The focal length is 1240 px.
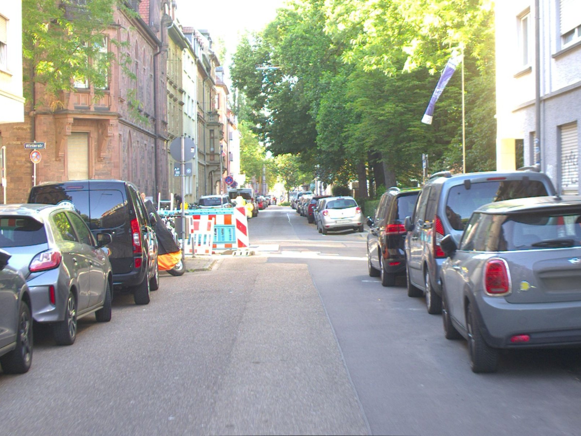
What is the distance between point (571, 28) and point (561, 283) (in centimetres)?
1542

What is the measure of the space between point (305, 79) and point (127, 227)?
60899mm

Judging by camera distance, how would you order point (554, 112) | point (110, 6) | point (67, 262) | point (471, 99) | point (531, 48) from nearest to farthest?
1. point (67, 262)
2. point (554, 112)
3. point (531, 48)
4. point (110, 6)
5. point (471, 99)

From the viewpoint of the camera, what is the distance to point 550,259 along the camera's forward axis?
10132 millimetres

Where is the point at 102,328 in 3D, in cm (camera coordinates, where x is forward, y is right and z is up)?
(1459, -220, -128)

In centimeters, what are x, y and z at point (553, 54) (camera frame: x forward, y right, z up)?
(2566, 544, 336)

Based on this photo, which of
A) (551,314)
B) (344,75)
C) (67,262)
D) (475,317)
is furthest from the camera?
(344,75)

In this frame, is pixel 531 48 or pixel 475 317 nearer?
pixel 475 317

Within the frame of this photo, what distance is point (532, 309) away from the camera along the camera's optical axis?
32.8 feet

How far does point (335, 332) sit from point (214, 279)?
9.14 meters

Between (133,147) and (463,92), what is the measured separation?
15064mm

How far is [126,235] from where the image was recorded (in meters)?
17.2

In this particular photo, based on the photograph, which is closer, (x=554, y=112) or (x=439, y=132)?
(x=554, y=112)

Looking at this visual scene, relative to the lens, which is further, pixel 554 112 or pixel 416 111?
pixel 416 111

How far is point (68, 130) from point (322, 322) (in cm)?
3414

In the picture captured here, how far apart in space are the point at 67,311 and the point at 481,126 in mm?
39208

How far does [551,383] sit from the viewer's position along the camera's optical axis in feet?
32.8

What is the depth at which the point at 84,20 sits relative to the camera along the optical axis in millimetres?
40963

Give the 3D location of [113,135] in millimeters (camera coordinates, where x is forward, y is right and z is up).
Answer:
(48594, -6899, 3190)

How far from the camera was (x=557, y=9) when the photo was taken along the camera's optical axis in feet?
83.2

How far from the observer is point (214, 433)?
8029 mm

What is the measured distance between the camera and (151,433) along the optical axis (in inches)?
319

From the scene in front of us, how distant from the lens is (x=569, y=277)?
10.0 m
